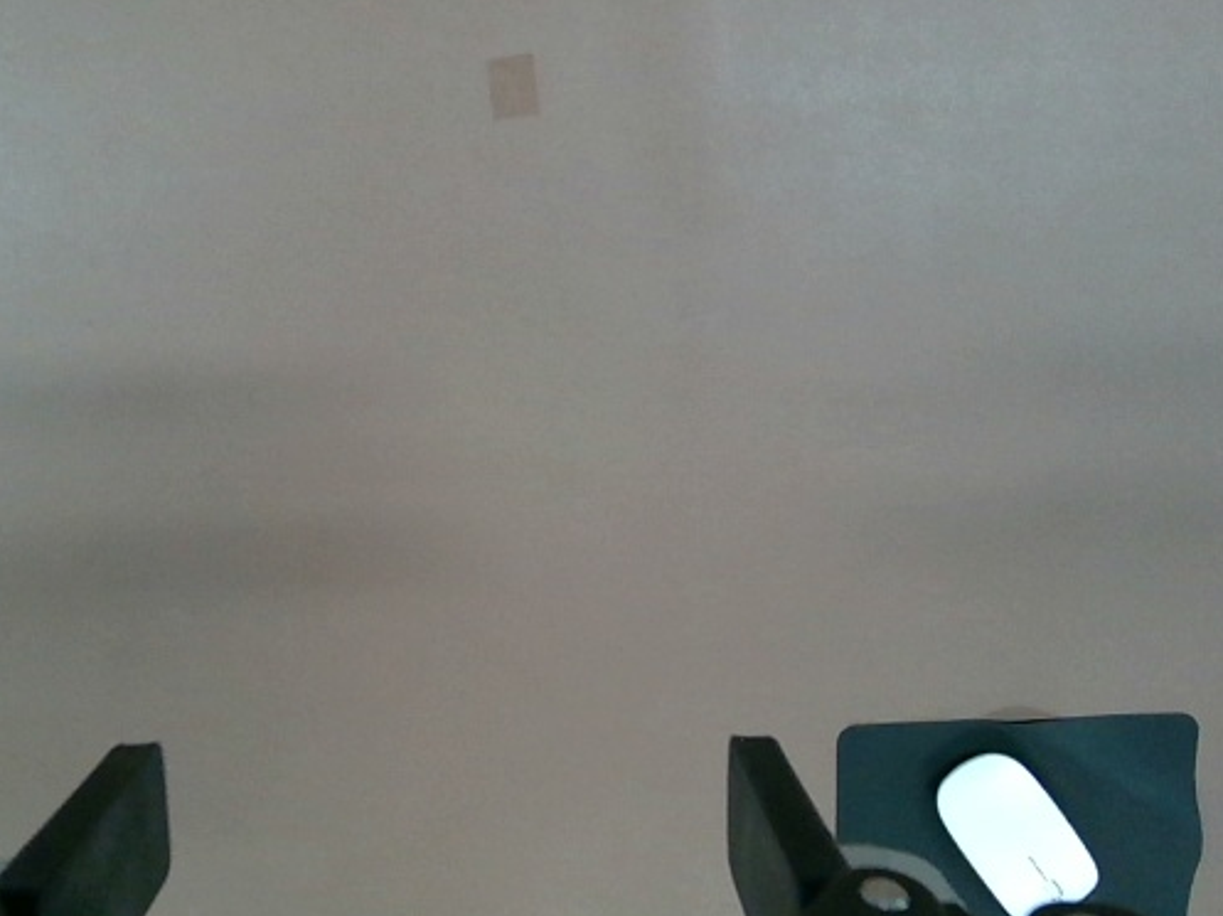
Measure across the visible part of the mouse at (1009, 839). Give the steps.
Real size: about 5.8 cm
Edges: (972, 867), (1055, 806)
Size in pixels = sqrt((1055 - 972)^2 + (867 - 806)^2) = 103 px
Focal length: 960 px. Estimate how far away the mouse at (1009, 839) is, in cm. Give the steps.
Depth = focal length * real size / size in pixels = 960 * 5.8 / 103 = 54.1 cm
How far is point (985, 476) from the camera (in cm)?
51.2
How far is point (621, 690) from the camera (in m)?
0.534
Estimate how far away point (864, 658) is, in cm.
53.0
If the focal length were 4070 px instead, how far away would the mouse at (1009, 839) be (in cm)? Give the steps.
Depth = focal length * real size / size in pixels = 4070 * 5.8 / 103 = 229.2 cm
